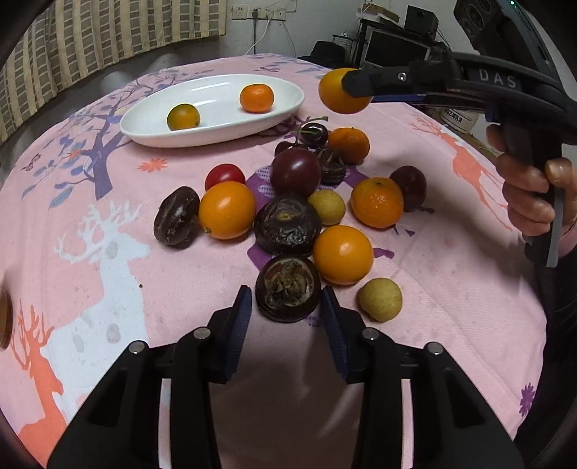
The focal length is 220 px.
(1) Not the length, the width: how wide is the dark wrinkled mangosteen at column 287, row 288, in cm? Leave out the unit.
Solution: 3.5
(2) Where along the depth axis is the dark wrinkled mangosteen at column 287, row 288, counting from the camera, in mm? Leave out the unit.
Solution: 111
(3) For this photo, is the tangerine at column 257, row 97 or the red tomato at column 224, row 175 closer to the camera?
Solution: red tomato
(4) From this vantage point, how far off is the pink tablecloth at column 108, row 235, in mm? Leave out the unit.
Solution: 139
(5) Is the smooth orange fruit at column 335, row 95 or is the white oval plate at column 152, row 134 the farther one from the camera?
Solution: white oval plate
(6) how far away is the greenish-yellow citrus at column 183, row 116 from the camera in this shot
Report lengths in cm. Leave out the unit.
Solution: 19.5
